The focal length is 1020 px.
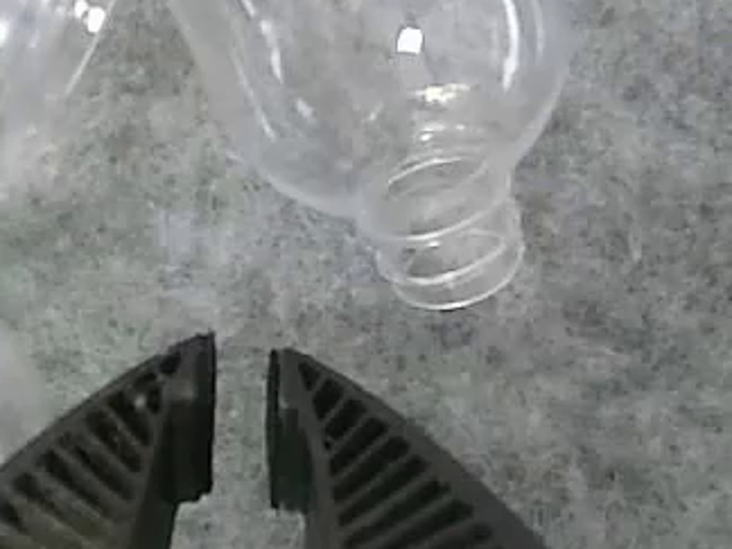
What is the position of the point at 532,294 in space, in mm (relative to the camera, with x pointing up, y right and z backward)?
(-3, 25, -157)

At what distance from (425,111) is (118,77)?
0.159 feet

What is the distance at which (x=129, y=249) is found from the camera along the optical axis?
6.08 inches

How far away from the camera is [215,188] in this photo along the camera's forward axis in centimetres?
15.6

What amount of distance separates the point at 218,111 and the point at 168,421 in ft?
0.185

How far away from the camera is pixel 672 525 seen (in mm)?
155

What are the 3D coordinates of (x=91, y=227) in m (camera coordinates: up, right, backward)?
(0.007, -0.042, -0.155)

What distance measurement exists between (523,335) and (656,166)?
0.034 meters

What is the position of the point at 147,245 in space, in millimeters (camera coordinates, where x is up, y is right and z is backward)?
(4, -33, -155)

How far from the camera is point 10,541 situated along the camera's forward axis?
0.097 metres

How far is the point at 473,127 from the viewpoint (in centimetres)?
15.7

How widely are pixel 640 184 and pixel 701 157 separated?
0.011 m

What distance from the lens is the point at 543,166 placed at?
15.9cm

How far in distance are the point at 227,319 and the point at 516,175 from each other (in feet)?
0.163

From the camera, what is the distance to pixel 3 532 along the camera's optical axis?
3.82 inches

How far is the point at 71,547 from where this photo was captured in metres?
0.097

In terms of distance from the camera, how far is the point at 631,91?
0.162m

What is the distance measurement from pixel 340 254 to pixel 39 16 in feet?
0.194
